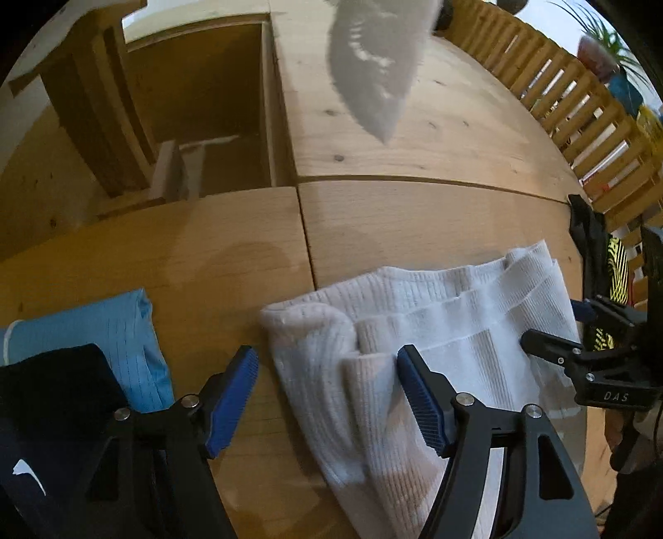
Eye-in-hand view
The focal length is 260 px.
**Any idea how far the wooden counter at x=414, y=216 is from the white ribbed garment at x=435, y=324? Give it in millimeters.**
Straight line: 88 mm.

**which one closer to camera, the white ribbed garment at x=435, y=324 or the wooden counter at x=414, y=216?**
Should be the white ribbed garment.

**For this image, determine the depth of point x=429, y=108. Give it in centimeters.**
25.5 cm or so.

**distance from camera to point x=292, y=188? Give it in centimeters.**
Somewhere near 17.2 cm.

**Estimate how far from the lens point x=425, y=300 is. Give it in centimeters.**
14.9 cm.

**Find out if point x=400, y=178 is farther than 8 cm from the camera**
yes

